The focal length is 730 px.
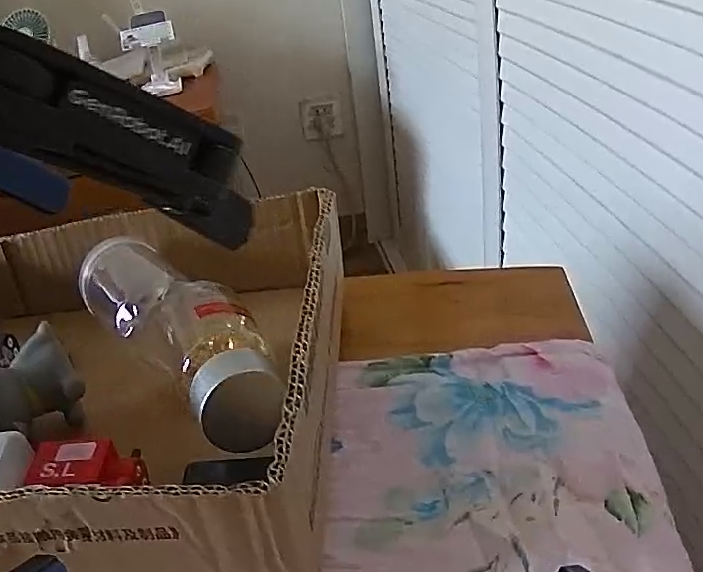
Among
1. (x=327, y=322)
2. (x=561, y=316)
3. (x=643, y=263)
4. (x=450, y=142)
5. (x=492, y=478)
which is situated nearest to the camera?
(x=492, y=478)

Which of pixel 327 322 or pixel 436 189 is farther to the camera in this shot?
pixel 436 189

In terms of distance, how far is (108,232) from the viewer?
1.441 feet

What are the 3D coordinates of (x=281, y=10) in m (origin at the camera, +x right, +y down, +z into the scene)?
(-0.135, -0.572, 1.453)

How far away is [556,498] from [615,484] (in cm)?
2.8

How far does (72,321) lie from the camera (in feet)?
1.477

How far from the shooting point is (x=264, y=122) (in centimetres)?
155.6

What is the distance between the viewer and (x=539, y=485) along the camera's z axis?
299mm

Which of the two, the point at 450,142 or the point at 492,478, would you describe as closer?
the point at 492,478

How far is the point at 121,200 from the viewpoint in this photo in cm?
116.1

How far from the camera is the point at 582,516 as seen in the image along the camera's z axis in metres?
0.283

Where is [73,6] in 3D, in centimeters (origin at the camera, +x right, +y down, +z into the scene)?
(-54.4, -58.0, 134.8)

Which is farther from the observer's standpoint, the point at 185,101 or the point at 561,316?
the point at 185,101

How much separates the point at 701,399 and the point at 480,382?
0.197 m

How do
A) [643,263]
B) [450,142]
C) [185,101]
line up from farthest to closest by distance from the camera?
[185,101] → [450,142] → [643,263]

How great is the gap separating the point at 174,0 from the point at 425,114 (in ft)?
1.904

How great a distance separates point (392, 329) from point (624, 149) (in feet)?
0.779

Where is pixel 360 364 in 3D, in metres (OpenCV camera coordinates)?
(0.005, 0.042, 0.393)

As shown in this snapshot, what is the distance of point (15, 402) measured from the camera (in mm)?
310

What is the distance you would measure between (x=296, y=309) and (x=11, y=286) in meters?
0.192

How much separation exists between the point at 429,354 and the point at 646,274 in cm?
21.9

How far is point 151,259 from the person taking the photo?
403 mm

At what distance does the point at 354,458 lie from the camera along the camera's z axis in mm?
333
